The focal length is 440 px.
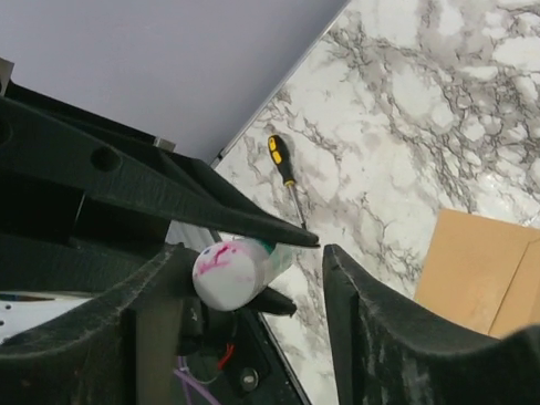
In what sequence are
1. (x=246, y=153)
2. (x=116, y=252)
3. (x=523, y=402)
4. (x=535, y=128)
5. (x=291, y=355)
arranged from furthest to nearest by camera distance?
1. (x=246, y=153)
2. (x=291, y=355)
3. (x=535, y=128)
4. (x=116, y=252)
5. (x=523, y=402)

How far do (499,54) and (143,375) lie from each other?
0.529 metres

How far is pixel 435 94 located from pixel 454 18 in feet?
0.336

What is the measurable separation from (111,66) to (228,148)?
24.5 cm

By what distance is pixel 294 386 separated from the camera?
550 millimetres

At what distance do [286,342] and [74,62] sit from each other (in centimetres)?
46.6

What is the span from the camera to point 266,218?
0.164 metres

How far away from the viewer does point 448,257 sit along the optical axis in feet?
1.531

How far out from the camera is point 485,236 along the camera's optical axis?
44.9 centimetres

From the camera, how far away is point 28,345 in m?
0.068

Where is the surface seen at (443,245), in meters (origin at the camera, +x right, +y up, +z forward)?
(0.190, -0.047, 0.474)

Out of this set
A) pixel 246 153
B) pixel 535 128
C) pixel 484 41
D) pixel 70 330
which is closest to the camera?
pixel 70 330

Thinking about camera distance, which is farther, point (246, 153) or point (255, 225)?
point (246, 153)

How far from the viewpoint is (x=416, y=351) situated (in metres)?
0.055

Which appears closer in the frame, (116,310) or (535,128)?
(116,310)

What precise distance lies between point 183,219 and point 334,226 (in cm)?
43.5

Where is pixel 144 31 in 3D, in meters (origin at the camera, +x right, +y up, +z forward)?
(-0.171, 0.233, 0.587)

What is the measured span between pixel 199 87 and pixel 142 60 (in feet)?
0.340

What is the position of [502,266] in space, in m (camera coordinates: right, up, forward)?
(0.234, -0.064, 0.431)

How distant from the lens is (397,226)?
0.514 m

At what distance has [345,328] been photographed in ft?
0.340

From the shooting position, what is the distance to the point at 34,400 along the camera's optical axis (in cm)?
5.4

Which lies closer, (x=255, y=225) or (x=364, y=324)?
(x=364, y=324)
